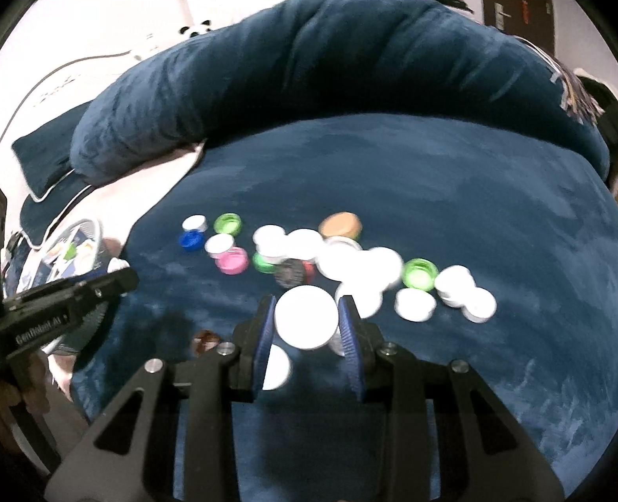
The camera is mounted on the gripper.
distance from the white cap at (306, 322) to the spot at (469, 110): 53.4 centimetres
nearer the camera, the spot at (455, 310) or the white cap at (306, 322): the white cap at (306, 322)
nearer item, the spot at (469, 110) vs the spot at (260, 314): the spot at (260, 314)
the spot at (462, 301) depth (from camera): 16.7 centimetres
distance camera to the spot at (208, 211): 33.4 centimetres
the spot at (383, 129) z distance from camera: 39.8 centimetres
